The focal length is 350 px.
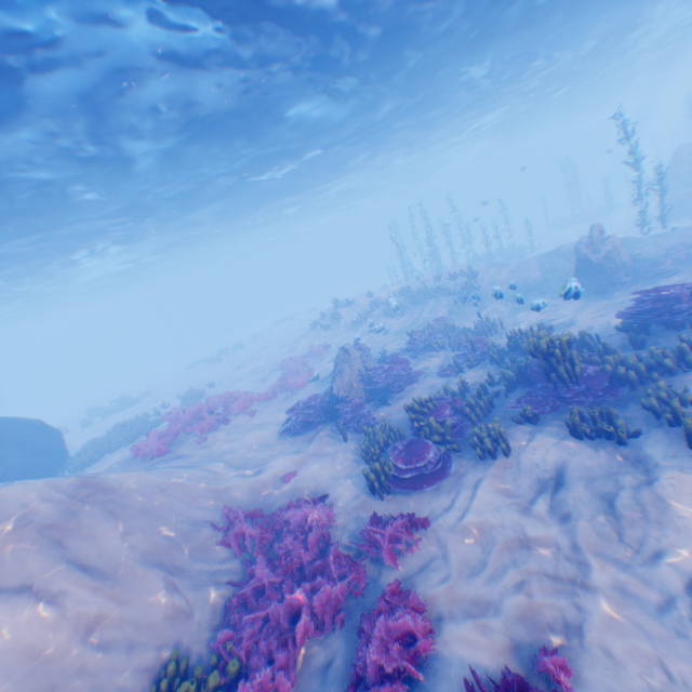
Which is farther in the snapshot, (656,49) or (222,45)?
(656,49)

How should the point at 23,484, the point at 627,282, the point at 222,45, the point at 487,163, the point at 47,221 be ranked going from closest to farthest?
the point at 23,484, the point at 222,45, the point at 627,282, the point at 47,221, the point at 487,163

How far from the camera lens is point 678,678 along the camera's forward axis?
392cm

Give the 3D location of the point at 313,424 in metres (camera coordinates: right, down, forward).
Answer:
(-1.22, 2.89, 12.76)

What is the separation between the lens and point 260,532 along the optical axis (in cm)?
812

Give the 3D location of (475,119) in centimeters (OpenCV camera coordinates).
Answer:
(1143, -2004, 3061)

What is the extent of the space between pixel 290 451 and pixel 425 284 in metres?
17.1

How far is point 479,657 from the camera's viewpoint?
4723mm

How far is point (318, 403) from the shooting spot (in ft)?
42.3

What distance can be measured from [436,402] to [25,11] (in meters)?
13.1

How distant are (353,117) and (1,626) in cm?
2342

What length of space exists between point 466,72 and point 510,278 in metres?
11.9

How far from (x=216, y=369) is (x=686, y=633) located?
1228 inches

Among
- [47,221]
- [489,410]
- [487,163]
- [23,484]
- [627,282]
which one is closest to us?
[23,484]

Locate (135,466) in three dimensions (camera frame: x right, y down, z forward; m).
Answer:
(-7.51, 4.30, 12.35)

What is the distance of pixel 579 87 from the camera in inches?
1293

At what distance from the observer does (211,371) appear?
31.0 metres

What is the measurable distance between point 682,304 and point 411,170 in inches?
1631

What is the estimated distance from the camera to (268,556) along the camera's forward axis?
766 cm

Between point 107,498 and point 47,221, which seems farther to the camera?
point 47,221

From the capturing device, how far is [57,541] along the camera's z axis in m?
5.91

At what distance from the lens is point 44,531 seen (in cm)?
591

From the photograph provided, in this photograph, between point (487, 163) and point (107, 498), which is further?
point (487, 163)
